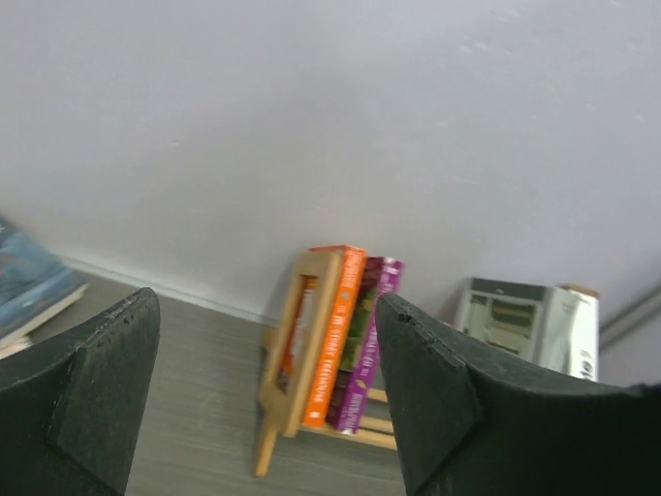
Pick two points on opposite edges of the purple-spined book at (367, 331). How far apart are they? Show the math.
Actual size ≈ 19.5 cm
Endpoints: (343, 432), (386, 257)
Size in pixels = √((386 − 343)² + (432 − 257)²) = 180 px
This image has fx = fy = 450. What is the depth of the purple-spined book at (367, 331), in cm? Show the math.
Distance from the camera = focal length × actual size ÷ size in pixels = 450 × 19.5 ÷ 180 = 48.8 cm
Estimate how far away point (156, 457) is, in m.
0.501
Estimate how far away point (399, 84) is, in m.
0.479
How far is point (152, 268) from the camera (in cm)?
67.0
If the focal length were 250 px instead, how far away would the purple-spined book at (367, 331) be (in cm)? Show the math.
Distance from the camera = focal length × actual size ÷ size in pixels = 250 × 19.5 ÷ 180 = 27.1 cm
